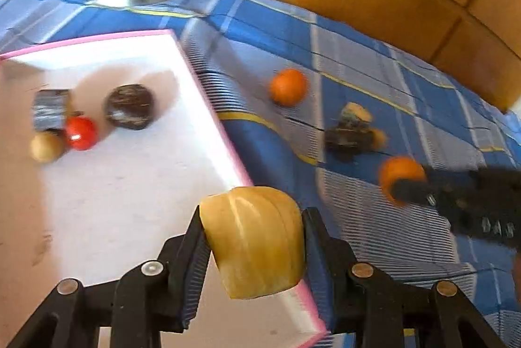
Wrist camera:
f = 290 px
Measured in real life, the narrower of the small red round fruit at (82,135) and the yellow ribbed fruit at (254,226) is the small red round fruit.
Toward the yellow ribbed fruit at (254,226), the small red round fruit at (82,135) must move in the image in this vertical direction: down.
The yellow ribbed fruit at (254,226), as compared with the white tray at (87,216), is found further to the right in the image.
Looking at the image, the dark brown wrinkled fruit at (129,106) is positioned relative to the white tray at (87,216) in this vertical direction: up.
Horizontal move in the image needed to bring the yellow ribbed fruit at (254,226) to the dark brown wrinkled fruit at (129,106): left.
